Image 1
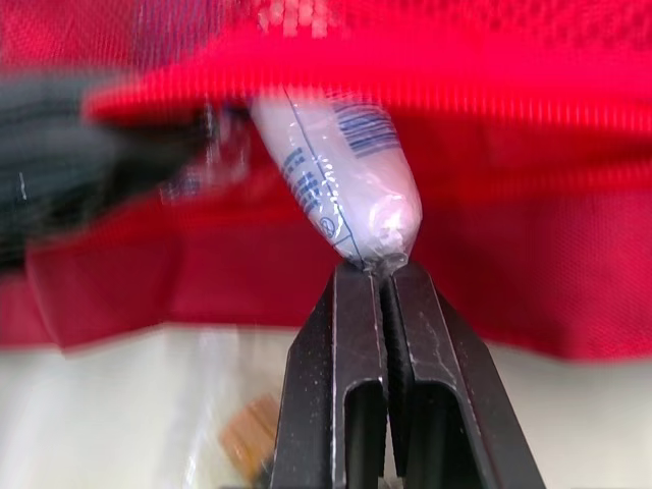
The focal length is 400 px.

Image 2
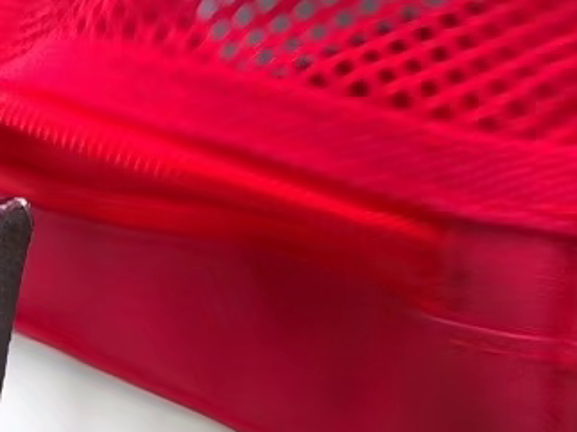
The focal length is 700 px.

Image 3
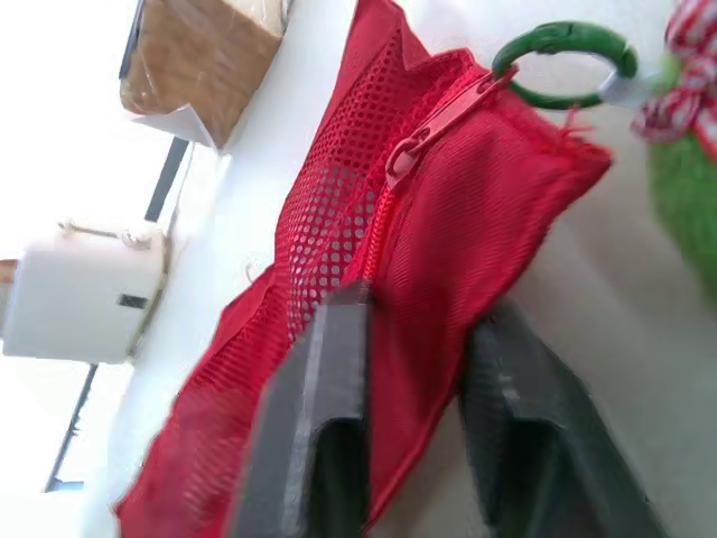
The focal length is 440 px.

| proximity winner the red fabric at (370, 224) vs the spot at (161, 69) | red fabric at (370, 224) |
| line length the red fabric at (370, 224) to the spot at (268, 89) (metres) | 0.36 |
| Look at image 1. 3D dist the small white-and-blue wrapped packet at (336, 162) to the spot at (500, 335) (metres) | 0.06 |
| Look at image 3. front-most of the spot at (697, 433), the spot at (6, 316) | spot at (697, 433) |
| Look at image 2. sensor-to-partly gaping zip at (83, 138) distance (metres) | 0.10 |
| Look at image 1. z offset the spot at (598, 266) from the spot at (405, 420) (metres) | 0.02 |
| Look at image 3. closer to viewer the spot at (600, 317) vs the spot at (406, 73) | spot at (600, 317) |
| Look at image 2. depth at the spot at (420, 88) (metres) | 0.09 |
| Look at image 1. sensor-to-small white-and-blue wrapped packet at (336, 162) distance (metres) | 0.08 |
